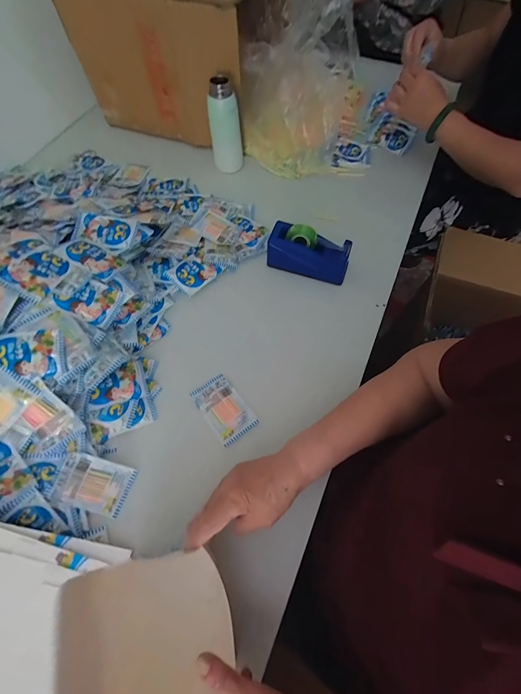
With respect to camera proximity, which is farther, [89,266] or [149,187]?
[149,187]

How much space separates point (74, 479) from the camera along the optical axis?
418 mm

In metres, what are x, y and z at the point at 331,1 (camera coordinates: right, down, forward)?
(0.162, -0.785, 0.698)

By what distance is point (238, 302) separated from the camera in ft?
2.452

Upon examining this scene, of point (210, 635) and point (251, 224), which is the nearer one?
point (210, 635)

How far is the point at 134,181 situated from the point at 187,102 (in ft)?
0.683

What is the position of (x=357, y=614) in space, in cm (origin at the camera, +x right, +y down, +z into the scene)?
(10.0, 27.8, 31.6)

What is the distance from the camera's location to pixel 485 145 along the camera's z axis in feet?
1.886

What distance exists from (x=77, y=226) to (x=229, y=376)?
476 millimetres

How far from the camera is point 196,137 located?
0.740m

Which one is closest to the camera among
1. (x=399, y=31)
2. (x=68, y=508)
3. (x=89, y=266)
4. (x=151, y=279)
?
(x=68, y=508)

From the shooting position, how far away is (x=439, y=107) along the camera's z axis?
633 mm

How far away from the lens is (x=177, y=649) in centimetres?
30.8

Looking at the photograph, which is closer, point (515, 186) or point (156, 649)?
point (156, 649)

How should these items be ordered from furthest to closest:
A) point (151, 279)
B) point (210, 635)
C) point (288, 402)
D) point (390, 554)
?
point (288, 402), point (151, 279), point (210, 635), point (390, 554)

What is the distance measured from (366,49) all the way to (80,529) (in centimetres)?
165.1

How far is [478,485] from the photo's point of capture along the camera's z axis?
22.4 cm

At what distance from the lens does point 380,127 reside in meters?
0.748

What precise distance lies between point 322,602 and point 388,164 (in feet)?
2.860

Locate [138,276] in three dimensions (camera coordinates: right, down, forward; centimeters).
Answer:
(-21.0, -12.1, 52.6)

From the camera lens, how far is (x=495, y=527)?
202 millimetres

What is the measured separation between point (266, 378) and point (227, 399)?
0.350m

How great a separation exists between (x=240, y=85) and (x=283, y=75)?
9.1 centimetres
